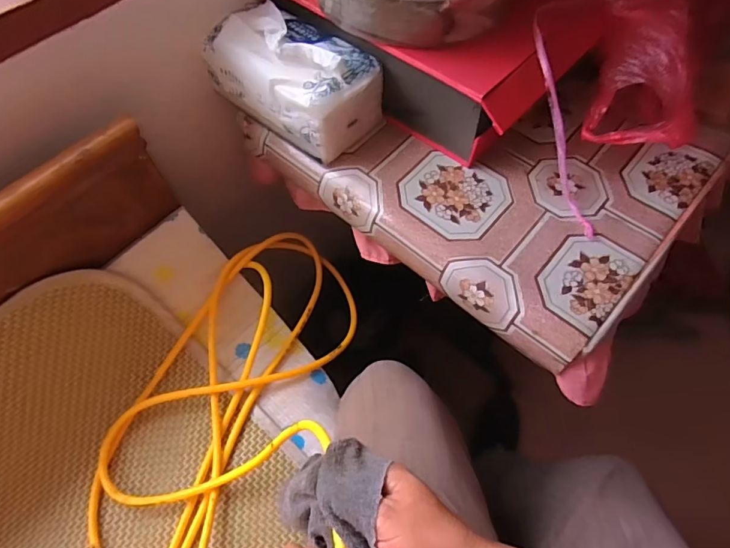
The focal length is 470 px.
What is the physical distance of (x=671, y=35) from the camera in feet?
1.276

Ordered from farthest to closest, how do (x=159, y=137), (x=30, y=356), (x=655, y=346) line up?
(x=655, y=346), (x=159, y=137), (x=30, y=356)

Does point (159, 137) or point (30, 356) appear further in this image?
point (159, 137)

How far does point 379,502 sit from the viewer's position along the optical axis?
0.313 metres

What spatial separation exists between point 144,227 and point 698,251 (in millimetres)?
1115

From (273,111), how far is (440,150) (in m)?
0.168

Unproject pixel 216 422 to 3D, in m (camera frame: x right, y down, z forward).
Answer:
(-0.156, 0.155, 0.497)

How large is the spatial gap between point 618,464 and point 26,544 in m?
0.643

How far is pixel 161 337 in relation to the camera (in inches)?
20.46

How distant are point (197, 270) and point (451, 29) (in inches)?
13.98

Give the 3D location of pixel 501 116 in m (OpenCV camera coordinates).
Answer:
(0.114, -0.132, 0.391)

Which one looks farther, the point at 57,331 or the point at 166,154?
the point at 166,154

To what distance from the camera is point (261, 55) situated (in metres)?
0.432

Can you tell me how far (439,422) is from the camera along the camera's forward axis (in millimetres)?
466

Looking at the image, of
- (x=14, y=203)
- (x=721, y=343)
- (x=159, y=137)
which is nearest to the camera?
(x=14, y=203)

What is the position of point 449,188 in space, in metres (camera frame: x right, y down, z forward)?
(0.081, -0.082, 0.450)

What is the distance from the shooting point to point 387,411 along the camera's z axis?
45.3 cm

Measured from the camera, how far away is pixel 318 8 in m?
0.439

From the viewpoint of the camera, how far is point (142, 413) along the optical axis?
1.660ft

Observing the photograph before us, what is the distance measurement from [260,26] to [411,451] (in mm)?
423

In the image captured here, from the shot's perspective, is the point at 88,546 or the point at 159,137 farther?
the point at 159,137

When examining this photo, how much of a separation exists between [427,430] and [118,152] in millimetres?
375

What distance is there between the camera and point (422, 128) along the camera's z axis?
0.472 meters
